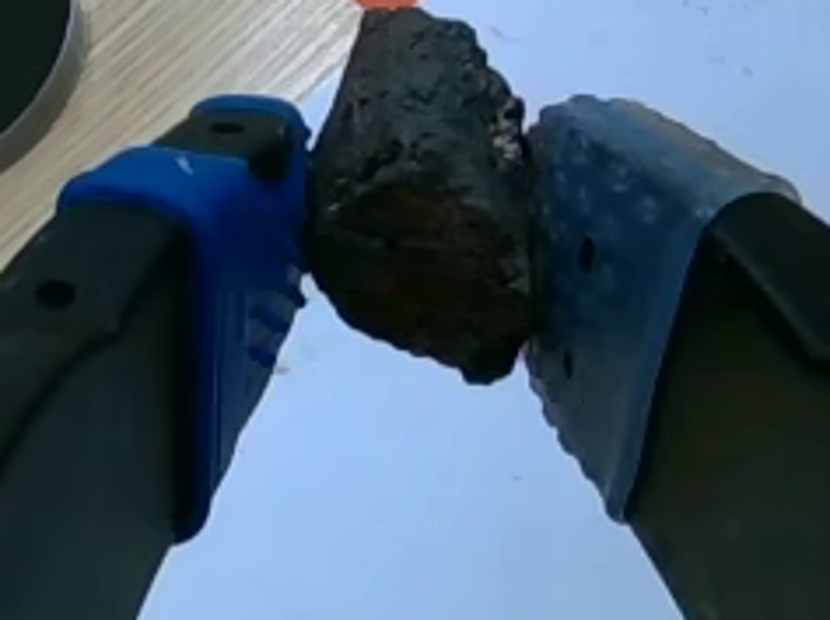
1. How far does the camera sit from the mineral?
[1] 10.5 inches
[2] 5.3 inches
[2] 5.3 inches
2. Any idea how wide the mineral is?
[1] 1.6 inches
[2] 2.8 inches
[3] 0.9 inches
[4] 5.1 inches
[3] 0.9 inches
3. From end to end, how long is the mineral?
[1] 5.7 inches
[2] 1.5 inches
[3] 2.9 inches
[2] 1.5 inches
